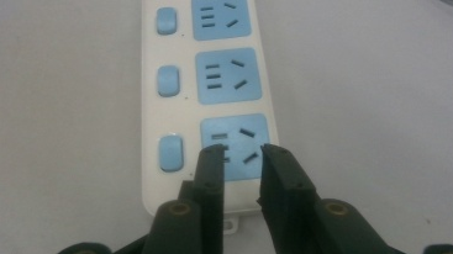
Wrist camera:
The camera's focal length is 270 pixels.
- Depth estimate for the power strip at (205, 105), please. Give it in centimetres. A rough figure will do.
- 14 centimetres
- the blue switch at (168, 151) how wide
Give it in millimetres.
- 13 millimetres
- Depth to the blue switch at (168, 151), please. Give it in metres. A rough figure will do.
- 0.14 metres
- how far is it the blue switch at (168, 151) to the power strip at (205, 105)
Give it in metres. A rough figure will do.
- 0.03 metres
